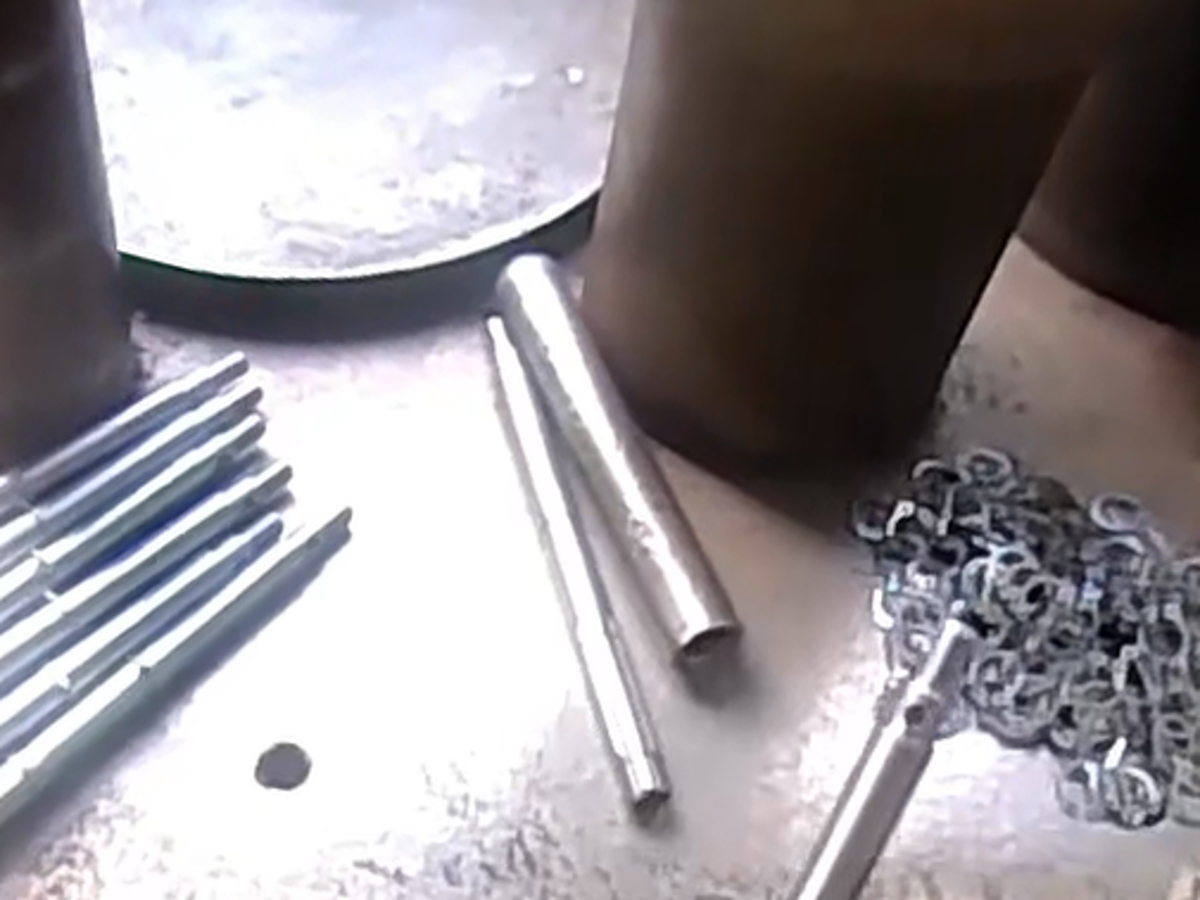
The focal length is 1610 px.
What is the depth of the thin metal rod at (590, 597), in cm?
45.2
